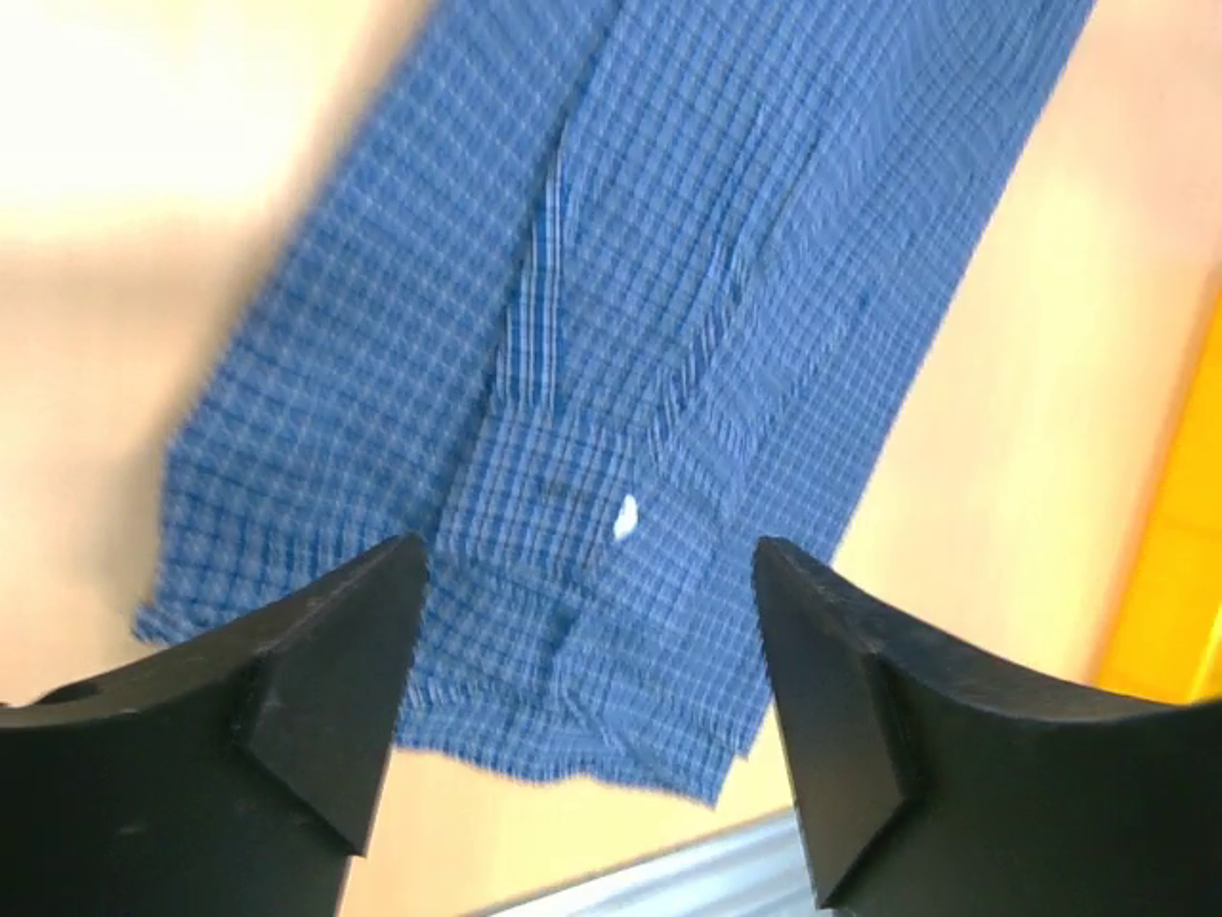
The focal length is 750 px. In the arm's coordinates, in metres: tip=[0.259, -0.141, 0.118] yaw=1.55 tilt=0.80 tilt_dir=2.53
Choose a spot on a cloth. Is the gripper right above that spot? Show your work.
Cloth: pixel (631, 253)
Where the gripper would land: (438, 451)
Offset right in the picture ≈ 0.068 m
Offset up in the picture ≈ 0.060 m
Picture right, in the arm's axes = (cos(yaw), sin(yaw)) = (cos(1.55), sin(1.55)) = (0.021, 1.000)
Picture up, in the arm's axes = (-sin(yaw), cos(yaw)) = (-1.000, 0.021)
Move = offset right * picture right + offset up * picture up = 0.068 * (0.021, 1.000) + 0.060 * (-1.000, 0.021) = (-0.059, 0.069) m
Target = tip + move = (0.259, -0.141) + (-0.059, 0.069) = (0.200, -0.072) m
Length of the move = sqrt((-0.059)^2 + 0.069^2) = 0.091 m
Lined up (within 0.02 m)? 0.091 >= 0.02, so no
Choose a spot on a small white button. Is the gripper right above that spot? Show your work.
Small white button: pixel (625, 524)
Where the gripper would land: (438, 451)
Offset right in the picture ≈ 0.068 m
Offset up in the picture ≈ -0.035 m
Picture right, in the arm's axes = (cos(yaw), sin(yaw)) = (cos(1.55), sin(1.55)) = (0.021, 1.000)
Picture up, in the arm's axes = (-sin(yaw), cos(yaw)) = (-1.000, 0.021)
Move = offset right * picture right + offset up * picture up = 0.068 * (0.021, 1.000) + (-0.035) * (-1.000, 0.021) = (0.036, 0.067) m
Target = tip + move = (0.259, -0.141) + (0.036, 0.067) = (0.295, -0.074) m
Length of the move = sqrt(0.036^2 + 0.067^2) = 0.076 m
Lined up (within 0.02 m)? 0.076 >= 0.02, so no
